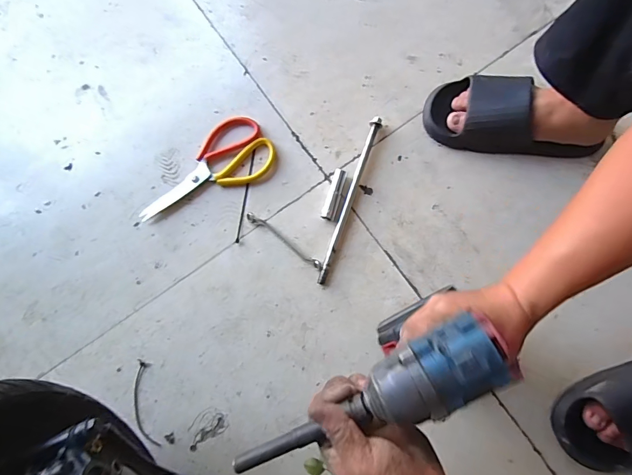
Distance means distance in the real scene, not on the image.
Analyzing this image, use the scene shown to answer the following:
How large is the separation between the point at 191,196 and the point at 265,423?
0.351 m

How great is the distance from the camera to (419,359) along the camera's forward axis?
0.297 meters

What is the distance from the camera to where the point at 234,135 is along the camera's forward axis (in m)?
0.607

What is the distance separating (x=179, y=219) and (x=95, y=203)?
13.8cm

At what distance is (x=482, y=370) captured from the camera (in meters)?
0.285

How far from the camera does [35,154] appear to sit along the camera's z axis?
614 millimetres

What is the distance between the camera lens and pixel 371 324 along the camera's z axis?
1.817 feet

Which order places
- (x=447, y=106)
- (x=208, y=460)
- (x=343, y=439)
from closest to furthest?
(x=343, y=439) < (x=208, y=460) < (x=447, y=106)

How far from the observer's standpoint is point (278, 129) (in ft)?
2.021

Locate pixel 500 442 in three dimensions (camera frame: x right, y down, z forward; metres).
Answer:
(0.251, 0.280, 0.521)

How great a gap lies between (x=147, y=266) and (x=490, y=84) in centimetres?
58.2

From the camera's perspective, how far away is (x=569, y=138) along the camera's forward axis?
0.557 m

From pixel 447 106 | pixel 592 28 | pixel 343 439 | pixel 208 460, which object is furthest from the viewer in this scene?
pixel 447 106

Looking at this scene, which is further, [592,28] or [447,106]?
[447,106]

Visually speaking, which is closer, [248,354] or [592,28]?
[592,28]

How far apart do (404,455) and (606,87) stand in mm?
449

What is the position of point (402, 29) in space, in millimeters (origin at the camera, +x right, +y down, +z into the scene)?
(144, -349, 641)

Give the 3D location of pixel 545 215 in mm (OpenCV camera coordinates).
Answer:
(342, -33, 568)

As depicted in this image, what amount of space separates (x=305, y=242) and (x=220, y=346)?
7.71 inches

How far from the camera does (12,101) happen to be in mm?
632

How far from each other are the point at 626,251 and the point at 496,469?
355 millimetres

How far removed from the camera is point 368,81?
62.6cm
